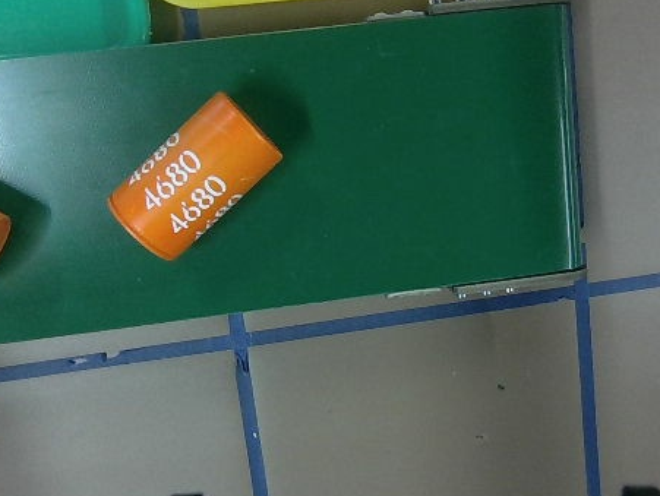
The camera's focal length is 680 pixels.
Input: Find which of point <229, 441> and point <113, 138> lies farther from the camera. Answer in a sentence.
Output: That's point <229, 441>.
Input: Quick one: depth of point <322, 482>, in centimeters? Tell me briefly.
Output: About 47.4 cm.
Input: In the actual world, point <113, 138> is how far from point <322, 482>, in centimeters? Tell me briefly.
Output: Approximately 26.9 cm.
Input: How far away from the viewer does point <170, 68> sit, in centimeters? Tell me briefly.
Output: Depth: 36.5 cm.
